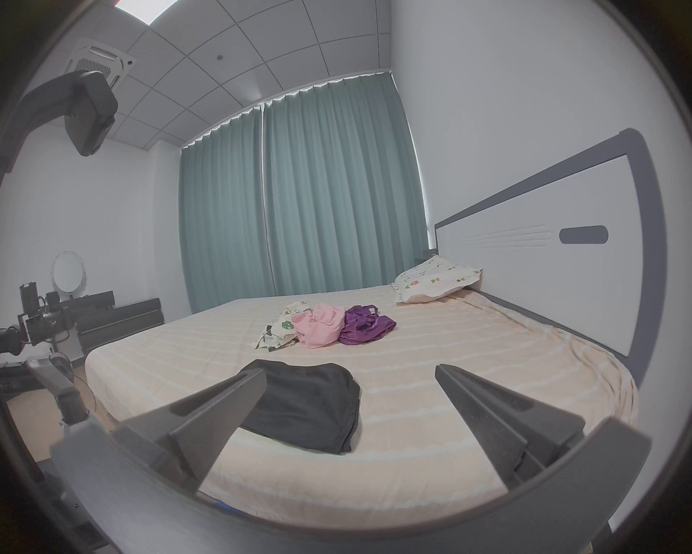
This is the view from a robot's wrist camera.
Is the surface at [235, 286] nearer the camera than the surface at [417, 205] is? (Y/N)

N

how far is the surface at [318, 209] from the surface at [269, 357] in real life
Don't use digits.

one hundred sixty-seven centimetres

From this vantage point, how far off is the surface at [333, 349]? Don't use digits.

fifty-six centimetres

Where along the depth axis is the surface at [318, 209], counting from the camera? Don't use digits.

one hundred ninety centimetres

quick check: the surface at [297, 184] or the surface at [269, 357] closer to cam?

the surface at [269, 357]

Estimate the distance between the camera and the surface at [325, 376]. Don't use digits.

thirty-seven centimetres

